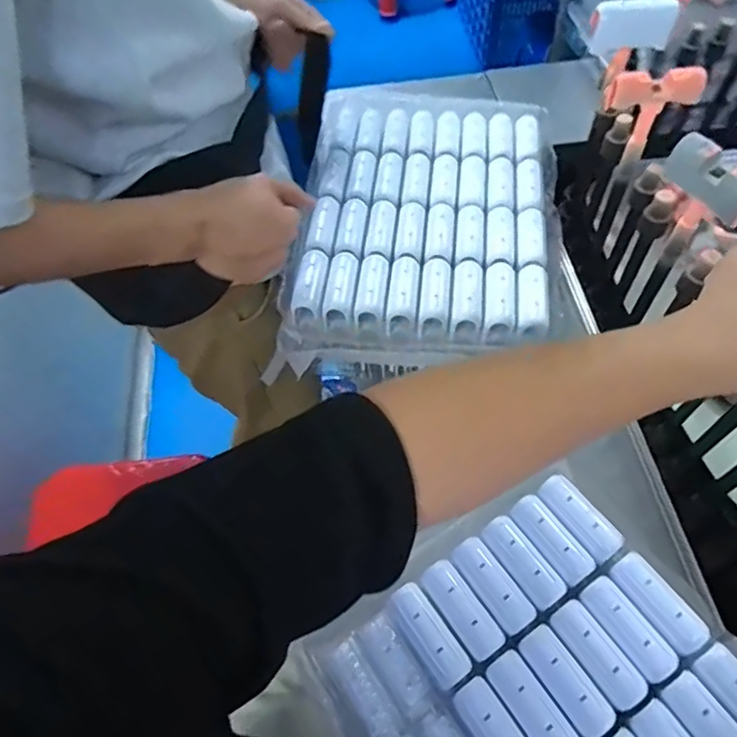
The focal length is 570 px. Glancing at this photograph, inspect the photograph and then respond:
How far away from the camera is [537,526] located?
468 millimetres

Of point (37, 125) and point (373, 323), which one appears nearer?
point (37, 125)

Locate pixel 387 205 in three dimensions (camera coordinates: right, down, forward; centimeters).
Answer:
(2.1, -18.2, 63.5)

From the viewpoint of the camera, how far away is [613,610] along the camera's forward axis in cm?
43.2

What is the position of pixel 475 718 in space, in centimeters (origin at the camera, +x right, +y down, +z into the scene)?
(7.6, 24.8, 40.2)

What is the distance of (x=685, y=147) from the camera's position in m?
0.45

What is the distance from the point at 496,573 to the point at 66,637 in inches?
12.53

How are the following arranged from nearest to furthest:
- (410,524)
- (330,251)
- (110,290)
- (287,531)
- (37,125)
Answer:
(287,531)
(410,524)
(37,125)
(110,290)
(330,251)

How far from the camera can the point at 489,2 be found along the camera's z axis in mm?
2379

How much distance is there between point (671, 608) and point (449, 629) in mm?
168

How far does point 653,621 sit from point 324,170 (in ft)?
1.83

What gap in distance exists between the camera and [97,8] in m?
0.36

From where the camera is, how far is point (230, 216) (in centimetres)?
46.1

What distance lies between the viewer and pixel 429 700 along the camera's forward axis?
1.432ft

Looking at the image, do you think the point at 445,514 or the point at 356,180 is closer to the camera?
the point at 445,514

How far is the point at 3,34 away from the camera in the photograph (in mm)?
316

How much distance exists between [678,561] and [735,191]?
1.046 ft

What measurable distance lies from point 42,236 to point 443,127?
0.49 m

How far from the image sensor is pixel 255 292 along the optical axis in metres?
0.64

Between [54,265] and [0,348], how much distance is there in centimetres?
45.3

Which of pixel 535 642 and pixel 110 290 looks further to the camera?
pixel 110 290

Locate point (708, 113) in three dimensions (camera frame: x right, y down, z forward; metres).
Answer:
(0.472, -0.355, 0.787)

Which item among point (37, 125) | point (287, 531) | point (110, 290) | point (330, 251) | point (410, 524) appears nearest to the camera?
point (287, 531)
